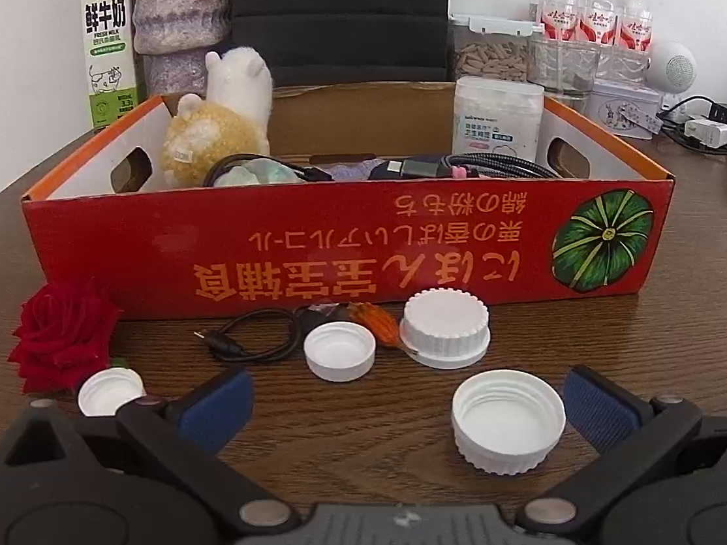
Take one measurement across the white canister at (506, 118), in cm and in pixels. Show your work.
Actual size ≈ 6.3 cm
Edge pixels: (454, 114), (539, 122)
Size in the image = √((539 − 454)² + (122 − 114)²) = 85 px
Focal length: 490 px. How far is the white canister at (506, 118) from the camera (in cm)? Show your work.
Depth = focal length × actual size ÷ size in the image = 490 × 6.3 ÷ 85 = 36.3 cm
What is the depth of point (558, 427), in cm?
15.5
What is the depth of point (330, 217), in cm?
20.2
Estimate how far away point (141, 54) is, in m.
0.502
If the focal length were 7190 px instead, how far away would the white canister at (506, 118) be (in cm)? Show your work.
Depth = focal length × actual size ÷ size in the image = 7190 × 6.3 ÷ 85 = 532.9 cm
